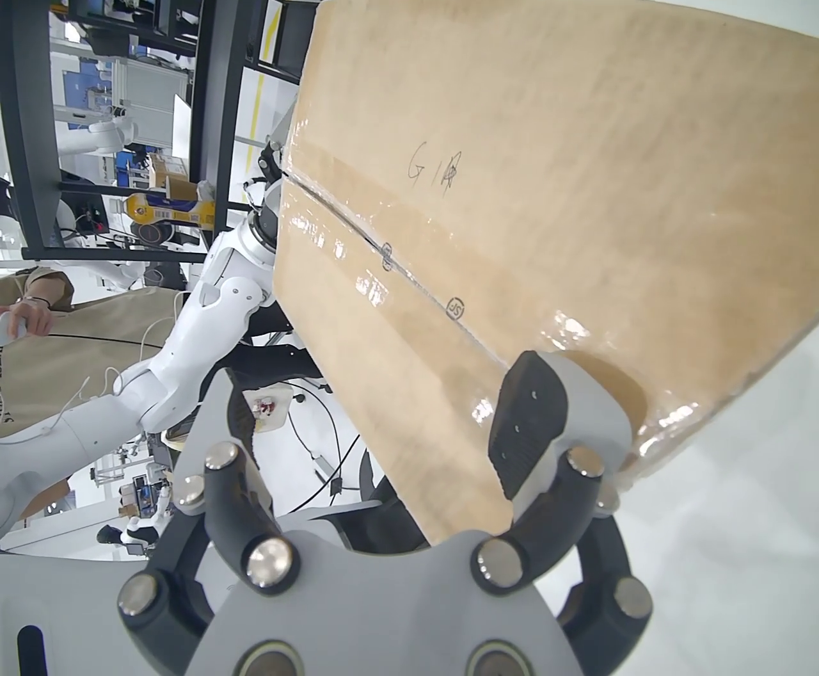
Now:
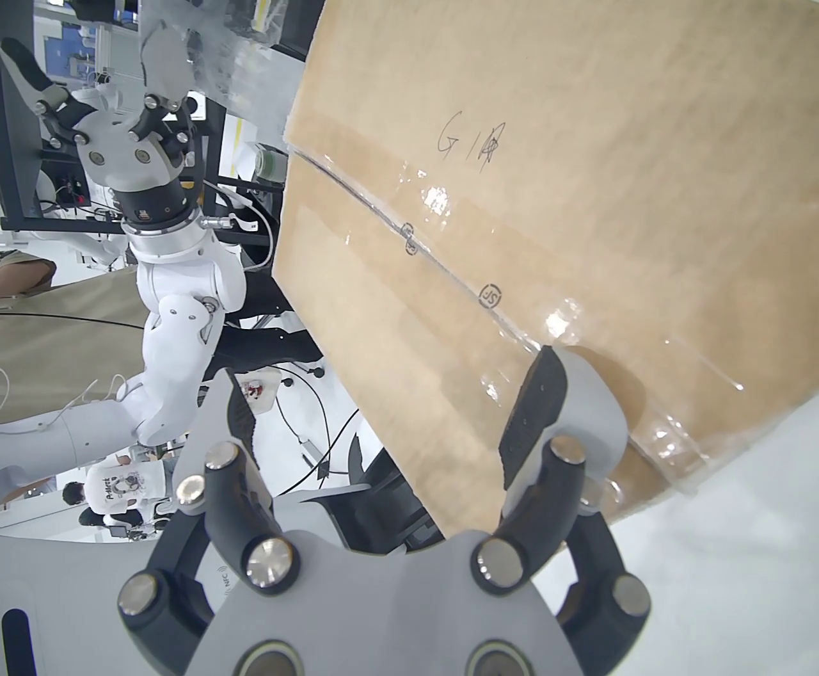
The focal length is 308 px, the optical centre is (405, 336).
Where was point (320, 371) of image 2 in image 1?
[328, 387]
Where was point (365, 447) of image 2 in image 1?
[376, 463]
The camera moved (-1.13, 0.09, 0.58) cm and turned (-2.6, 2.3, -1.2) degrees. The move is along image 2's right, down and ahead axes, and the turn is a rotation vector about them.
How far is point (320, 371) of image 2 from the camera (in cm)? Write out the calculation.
Same point in image 1: (328, 387)
Lens distortion: small
Without the rotation = (328, 387) rotated by (2.6, -2.3, 1.2) degrees = (314, 371)
Parallax in x = 314 - 320 = -6 px, too small to triangulate
Estimated depth ≈ 147.1 cm
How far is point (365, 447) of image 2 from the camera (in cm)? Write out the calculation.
Same point in image 1: (376, 463)
Lens distortion: small
Without the rotation = (376, 463) rotated by (2.6, -2.3, 1.2) degrees = (362, 447)
Parallax in x = 362 - 365 = -3 px, too small to triangulate
Estimated depth ≈ 88.1 cm
